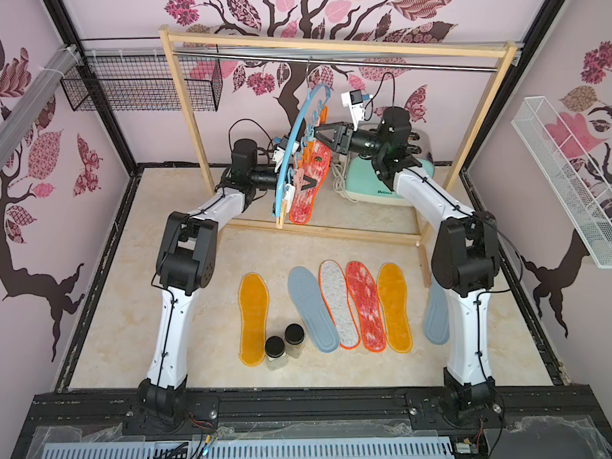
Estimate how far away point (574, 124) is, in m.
0.812
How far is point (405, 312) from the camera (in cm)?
90.0
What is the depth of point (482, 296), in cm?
60.1
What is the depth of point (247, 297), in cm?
92.4
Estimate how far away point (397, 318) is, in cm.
88.7
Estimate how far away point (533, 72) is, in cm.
94.5
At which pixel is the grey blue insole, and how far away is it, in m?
(303, 282), 0.954 m
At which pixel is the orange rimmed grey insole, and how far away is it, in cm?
(332, 277), 95.6 cm
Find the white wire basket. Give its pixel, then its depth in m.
(586, 207), 0.782 m
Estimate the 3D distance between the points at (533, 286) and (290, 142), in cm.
81.6
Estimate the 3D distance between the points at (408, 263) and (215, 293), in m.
0.546
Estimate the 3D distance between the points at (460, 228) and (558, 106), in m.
0.550
